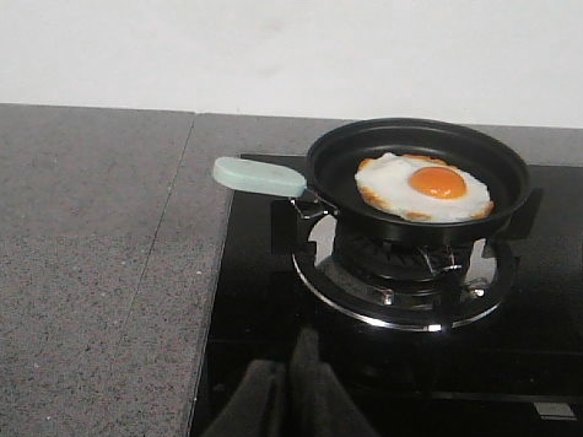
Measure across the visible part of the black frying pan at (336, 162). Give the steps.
Real size: about 22.2 cm
Edges: (214, 169), (528, 189)
Apparent size = sqrt((528 - 214)^2 + (189 - 169)^2) = 315 px
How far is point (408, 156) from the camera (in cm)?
49.1
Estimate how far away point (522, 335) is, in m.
0.436
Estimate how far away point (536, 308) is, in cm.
45.9
